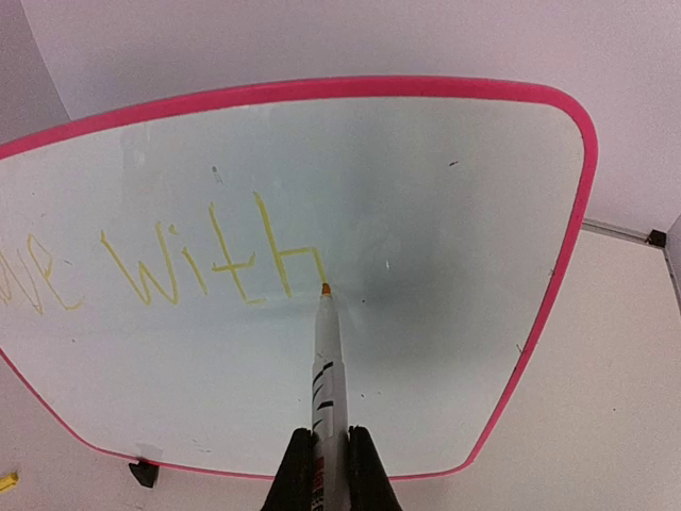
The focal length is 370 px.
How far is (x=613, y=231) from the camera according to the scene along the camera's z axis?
0.434 metres

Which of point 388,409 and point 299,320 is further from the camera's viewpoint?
point 388,409

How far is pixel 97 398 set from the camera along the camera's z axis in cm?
20.8

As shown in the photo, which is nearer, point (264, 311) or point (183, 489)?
point (264, 311)

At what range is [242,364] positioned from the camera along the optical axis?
0.171 meters

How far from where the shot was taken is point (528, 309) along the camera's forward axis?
0.472ft

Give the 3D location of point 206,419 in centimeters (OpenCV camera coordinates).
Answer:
(-7.9, 10.3, 20.8)

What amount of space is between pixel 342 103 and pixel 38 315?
197mm

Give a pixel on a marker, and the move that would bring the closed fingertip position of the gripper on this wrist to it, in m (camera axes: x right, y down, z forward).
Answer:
(327, 384), offset (-0.004, -0.015, 0.007)

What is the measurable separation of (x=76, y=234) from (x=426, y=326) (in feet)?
0.506

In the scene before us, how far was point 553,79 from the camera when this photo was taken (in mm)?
342

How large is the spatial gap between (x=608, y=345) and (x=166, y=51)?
2.354 feet

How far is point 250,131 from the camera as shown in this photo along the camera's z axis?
105 mm

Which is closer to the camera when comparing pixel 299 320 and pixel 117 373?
pixel 299 320

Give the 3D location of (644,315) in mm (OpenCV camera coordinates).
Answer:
(388, 72, 336)

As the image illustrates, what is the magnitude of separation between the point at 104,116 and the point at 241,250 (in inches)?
2.73

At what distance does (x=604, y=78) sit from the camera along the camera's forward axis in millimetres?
311

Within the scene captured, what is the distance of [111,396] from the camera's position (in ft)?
0.667
